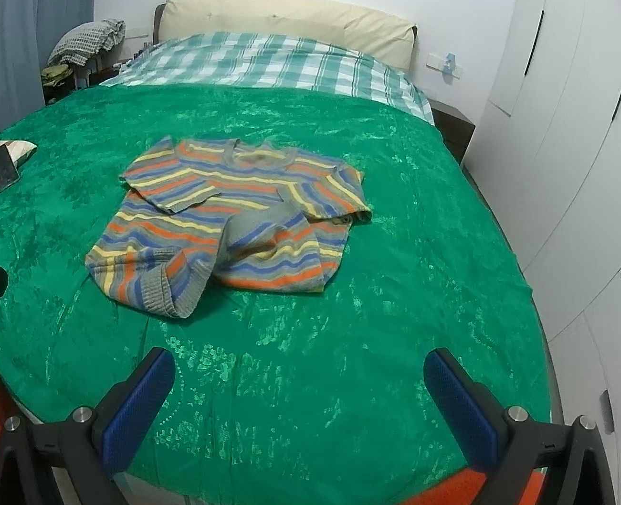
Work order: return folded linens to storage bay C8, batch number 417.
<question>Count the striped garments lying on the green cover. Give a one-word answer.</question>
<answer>One</answer>
<question>Depth to the checked sheet at pixel (275, 63), please. (Unit: centimetres)</question>
<answer>around 125.8 centimeters</answer>
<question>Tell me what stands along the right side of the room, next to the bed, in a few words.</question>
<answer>White cabinets with dark handles</answer>
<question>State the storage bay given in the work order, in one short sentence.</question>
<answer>The storage bay is C8.</answer>
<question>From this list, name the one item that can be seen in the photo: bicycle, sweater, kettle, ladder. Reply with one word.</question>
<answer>Sweater</answer>
<question>does the spot at pixel (52, 177) sit further than 30 centimeters away from the lens
(yes/no)</question>
<answer>yes</answer>
<question>Judge whether the spot at pixel (340, 249) lies more than 30 centimeters away from the camera. (yes/no)</question>
<answer>yes</answer>
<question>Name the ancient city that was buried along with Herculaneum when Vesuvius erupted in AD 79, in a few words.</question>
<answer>The Roman city of Pompeii</answer>
